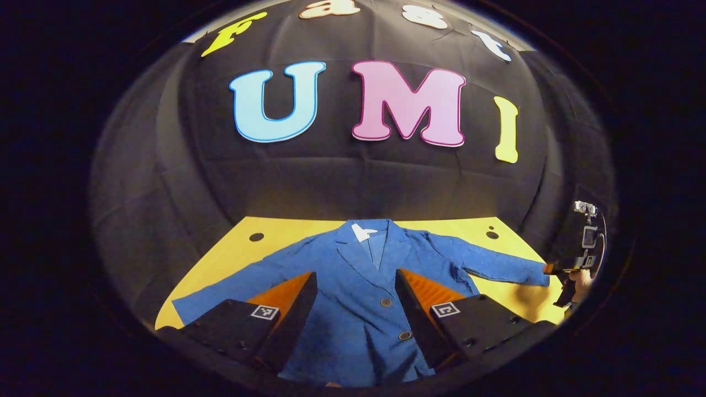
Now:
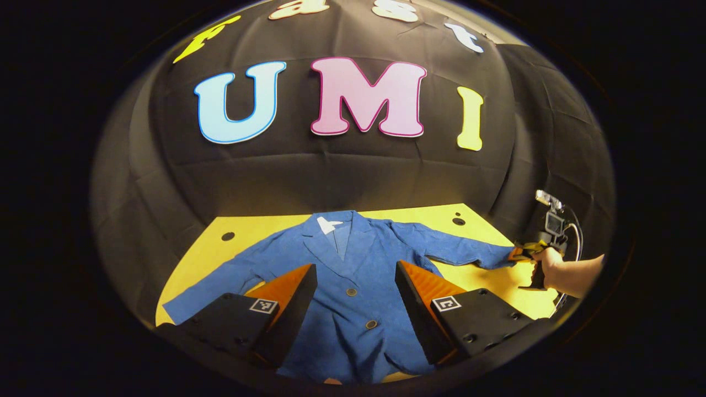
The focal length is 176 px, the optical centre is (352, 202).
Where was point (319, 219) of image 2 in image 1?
[353, 226]
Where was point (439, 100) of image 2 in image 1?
[478, 109]
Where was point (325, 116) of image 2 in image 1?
[367, 120]
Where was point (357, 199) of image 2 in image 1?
[393, 208]
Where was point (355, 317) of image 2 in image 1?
[389, 328]
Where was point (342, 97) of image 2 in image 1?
[384, 102]
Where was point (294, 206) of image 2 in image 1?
[329, 211]
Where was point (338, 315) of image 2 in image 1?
[370, 325]
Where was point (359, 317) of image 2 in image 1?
[393, 328]
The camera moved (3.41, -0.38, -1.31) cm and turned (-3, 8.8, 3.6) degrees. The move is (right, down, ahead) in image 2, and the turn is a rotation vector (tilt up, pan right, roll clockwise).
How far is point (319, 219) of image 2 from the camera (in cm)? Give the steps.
Same point in image 1: (353, 226)
Lens distortion: small
Corrected for the turn = (353, 226) rotated by (3, -8.8, -3.6) degrees = (327, 218)
Disparity in x = 327 − 319 = 8 px, too small to triangulate
Depth by eye ≈ 58.9 cm
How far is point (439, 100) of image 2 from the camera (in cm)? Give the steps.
Same point in image 1: (478, 109)
Lens distortion: too large to triangulate
Depth by eye ≈ 41.9 cm
